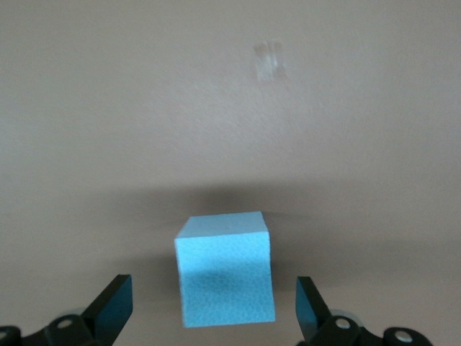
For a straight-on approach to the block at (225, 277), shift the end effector 0.2 inches right and 0.1 inches up.
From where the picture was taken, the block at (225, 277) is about 6.4 inches away.
